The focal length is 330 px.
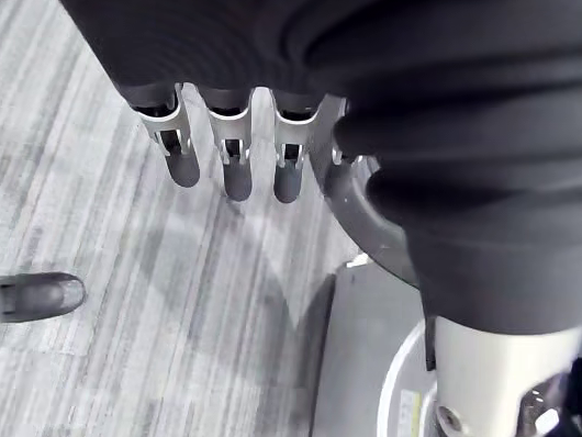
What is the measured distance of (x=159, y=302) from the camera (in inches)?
22.44

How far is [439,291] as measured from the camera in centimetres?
6.3

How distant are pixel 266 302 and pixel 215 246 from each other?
5.78 inches

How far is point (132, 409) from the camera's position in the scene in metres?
0.518

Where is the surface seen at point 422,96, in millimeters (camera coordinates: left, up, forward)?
(-20, 18, 50)

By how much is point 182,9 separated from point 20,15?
0.728 meters

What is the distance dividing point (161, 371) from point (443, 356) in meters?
0.581

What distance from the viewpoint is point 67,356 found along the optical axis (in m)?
0.503

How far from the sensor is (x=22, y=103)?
55.7 centimetres

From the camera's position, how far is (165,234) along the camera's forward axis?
599mm

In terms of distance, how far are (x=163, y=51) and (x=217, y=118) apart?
0.195 ft

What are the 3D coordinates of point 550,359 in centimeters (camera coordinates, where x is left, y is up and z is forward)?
(-4.8, -2.6, 5.8)

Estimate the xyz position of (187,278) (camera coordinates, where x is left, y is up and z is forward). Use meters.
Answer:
(0.185, -0.108, 0.598)

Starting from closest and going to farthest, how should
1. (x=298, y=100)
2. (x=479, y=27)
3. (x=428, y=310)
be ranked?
1. (x=479, y=27)
2. (x=428, y=310)
3. (x=298, y=100)

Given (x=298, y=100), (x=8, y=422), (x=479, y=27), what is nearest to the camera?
(x=479, y=27)

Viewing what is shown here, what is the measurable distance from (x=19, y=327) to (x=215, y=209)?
343 millimetres

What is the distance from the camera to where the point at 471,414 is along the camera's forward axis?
0.072m

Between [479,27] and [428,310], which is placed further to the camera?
[428,310]

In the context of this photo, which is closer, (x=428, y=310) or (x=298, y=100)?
(x=428, y=310)

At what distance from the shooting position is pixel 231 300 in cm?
62.1

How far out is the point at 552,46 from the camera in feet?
0.137

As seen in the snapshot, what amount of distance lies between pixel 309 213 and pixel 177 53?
656mm
